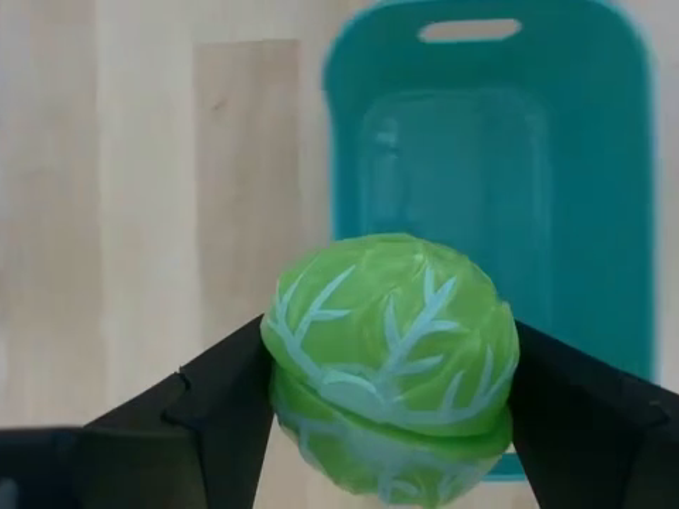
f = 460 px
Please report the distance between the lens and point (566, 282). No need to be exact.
0.19 meters
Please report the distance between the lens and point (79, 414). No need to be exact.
0.22 meters
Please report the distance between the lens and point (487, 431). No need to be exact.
0.08 meters
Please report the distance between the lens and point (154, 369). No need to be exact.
0.21 meters
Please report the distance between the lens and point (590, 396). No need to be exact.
0.07 meters
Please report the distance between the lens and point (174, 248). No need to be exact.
0.21 meters
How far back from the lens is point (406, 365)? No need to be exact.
0.08 meters
